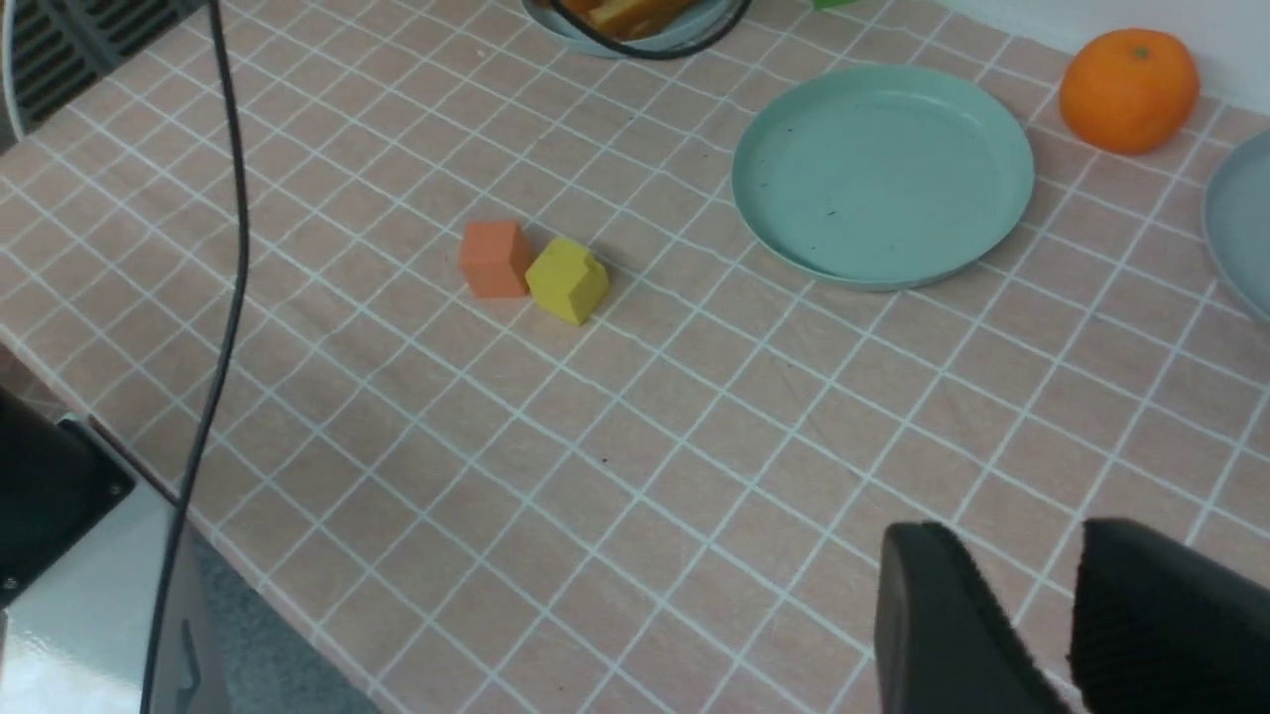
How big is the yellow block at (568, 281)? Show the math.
Real size ≈ 4.7 cm
Endpoints: (538, 258), (598, 303)
Size in pixels = sqrt((598 - 538)^2 + (303 - 258)^2) = 75 px
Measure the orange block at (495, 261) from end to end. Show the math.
Real size ≈ 4.9 cm
Endpoints: (495, 222), (495, 297)
Size in pixels = 297 - 222 = 75 px
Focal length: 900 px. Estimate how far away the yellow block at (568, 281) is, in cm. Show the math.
Depth = focal length * real size / size in pixels = 900 * 4.7 / 75 = 56.4 cm
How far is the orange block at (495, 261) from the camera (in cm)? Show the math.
Depth = focal length * real size / size in pixels = 900 * 4.9 / 75 = 58.8 cm
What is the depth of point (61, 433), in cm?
54.7
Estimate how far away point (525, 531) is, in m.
0.502
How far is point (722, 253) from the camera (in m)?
0.583
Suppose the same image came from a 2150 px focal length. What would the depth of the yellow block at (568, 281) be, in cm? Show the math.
Depth = focal length * real size / size in pixels = 2150 * 4.7 / 75 = 134.7 cm
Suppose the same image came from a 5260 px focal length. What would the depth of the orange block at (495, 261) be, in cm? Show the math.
Depth = focal length * real size / size in pixels = 5260 * 4.9 / 75 = 343.7 cm
